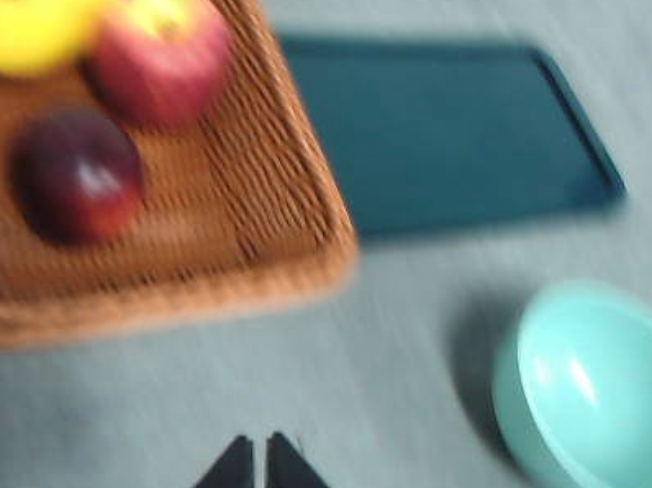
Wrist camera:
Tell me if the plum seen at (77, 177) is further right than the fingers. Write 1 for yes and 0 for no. 0
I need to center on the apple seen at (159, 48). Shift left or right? Left
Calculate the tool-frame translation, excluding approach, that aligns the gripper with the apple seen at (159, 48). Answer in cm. Left by 5.0 centimetres / up by 4.9 centimetres
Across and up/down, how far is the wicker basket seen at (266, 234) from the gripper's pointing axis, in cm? Right by 0.1 centimetres / down by 4.3 centimetres
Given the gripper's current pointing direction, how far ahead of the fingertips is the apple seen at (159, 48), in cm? 26.6 centimetres
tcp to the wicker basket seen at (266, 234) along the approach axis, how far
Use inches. 10.3 inches
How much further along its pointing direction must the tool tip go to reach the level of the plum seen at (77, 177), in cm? 20.6 centimetres
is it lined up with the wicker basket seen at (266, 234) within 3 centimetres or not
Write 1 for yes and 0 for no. 0
